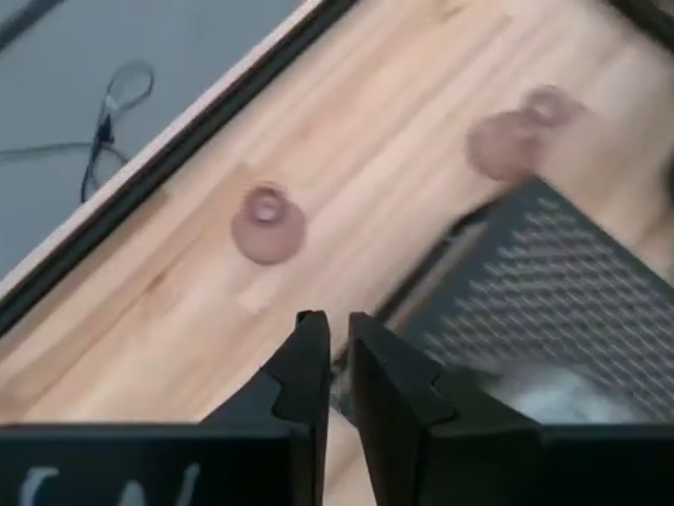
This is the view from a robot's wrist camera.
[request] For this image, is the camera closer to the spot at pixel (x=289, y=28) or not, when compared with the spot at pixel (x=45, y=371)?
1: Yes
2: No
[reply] 2
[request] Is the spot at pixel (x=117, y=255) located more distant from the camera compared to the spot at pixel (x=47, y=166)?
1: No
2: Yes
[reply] 1
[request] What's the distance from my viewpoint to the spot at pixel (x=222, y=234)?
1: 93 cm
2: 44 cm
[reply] 2
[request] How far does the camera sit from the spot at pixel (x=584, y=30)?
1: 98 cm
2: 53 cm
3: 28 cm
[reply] 2
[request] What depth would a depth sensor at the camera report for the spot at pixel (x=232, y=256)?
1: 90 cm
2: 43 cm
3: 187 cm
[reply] 2
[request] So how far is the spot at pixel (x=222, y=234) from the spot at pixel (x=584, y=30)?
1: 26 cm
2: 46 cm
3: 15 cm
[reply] 2
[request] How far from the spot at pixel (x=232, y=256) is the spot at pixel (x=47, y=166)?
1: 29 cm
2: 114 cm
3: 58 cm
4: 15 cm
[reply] 2
